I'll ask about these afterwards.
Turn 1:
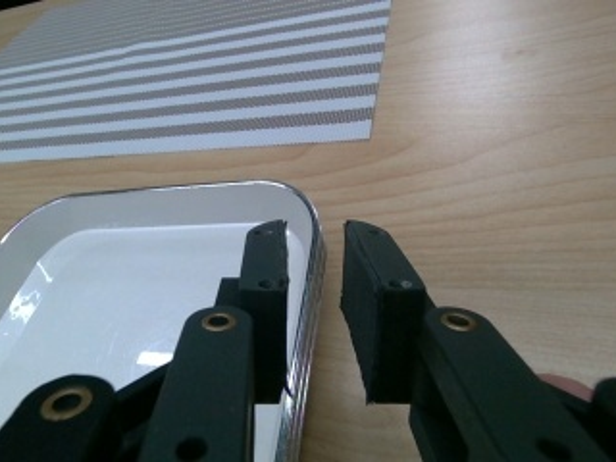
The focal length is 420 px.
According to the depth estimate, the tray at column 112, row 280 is 19 cm from the camera.
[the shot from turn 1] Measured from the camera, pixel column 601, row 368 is 13 cm away.
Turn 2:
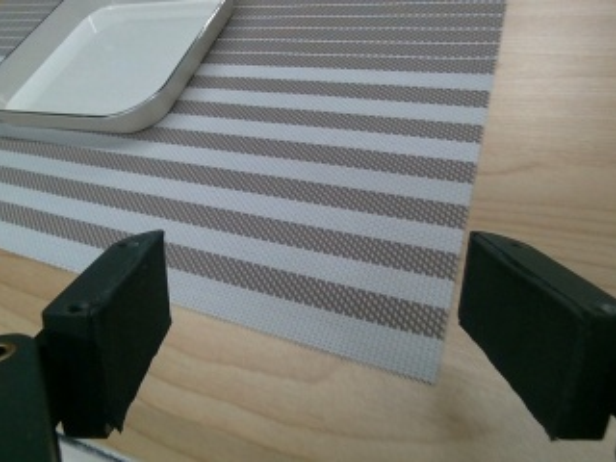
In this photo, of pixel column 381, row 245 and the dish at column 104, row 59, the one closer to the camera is pixel column 381, row 245.
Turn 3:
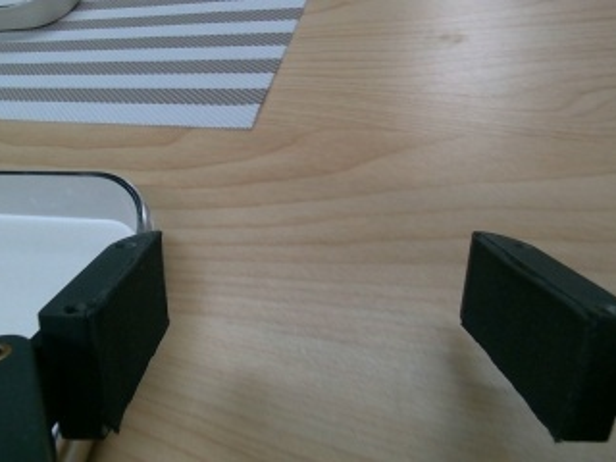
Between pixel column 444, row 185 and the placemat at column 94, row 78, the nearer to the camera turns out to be pixel column 444, row 185.
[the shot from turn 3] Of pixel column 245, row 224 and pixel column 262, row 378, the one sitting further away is pixel column 245, row 224.
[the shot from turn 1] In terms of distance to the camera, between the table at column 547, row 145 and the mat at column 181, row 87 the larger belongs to the mat.
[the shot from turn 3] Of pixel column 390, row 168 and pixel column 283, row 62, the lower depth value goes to pixel column 390, row 168.
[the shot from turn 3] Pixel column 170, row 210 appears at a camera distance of 16 cm.
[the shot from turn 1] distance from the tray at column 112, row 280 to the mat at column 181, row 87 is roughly 17 cm
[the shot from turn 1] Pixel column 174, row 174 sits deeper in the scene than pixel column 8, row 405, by 7 cm.
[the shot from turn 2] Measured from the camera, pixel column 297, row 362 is 15 cm away.
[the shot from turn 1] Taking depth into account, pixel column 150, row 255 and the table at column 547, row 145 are 18 cm apart.
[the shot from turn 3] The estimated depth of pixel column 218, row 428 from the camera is 11 cm.
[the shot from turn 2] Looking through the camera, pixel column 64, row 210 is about 21 cm away.
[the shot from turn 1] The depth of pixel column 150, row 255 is 19 cm.
